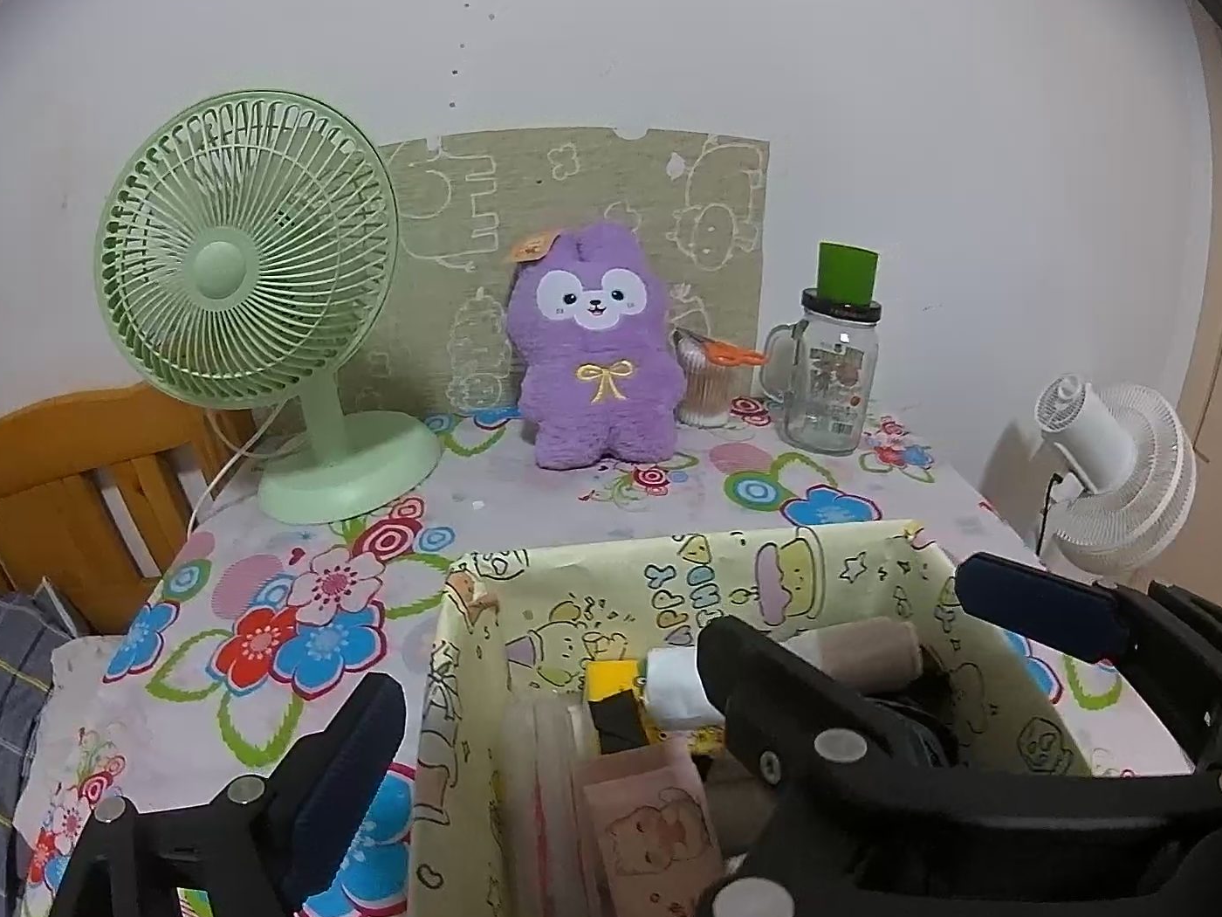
For a 0.08 metres opening, is the purple plush toy at (586, 311) narrow enough? (yes/no)
Answer:
No.
Between the green desk fan at (247, 228) and the box at (524, 618), how far is it, in metres?
Answer:
About 0.264 metres.
